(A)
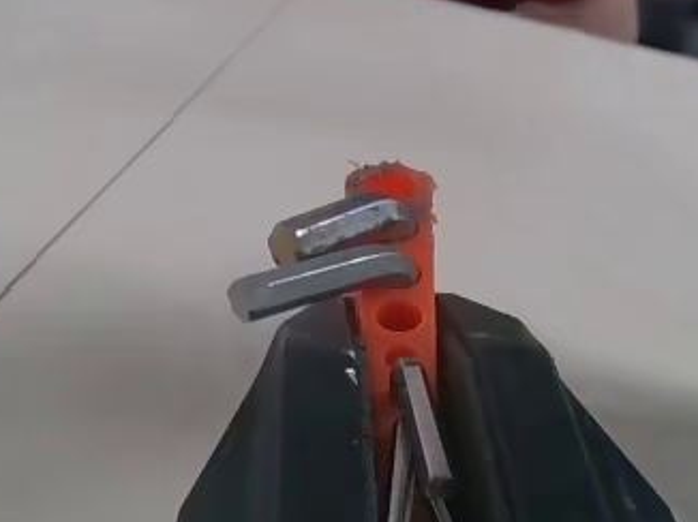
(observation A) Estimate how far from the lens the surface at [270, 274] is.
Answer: around 0.084 metres
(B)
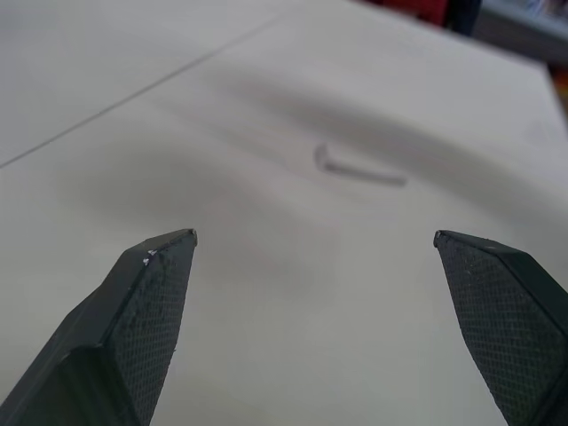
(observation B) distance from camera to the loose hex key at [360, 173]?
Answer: around 0.265 metres
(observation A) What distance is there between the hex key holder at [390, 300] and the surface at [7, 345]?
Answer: around 0.237 metres
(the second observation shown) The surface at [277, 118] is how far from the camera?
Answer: around 0.295 metres
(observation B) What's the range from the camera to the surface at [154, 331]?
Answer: around 0.071 metres
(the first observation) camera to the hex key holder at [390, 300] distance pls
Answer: around 0.090 metres
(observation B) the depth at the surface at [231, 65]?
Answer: around 0.349 metres
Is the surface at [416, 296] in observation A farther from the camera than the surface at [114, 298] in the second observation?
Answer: yes
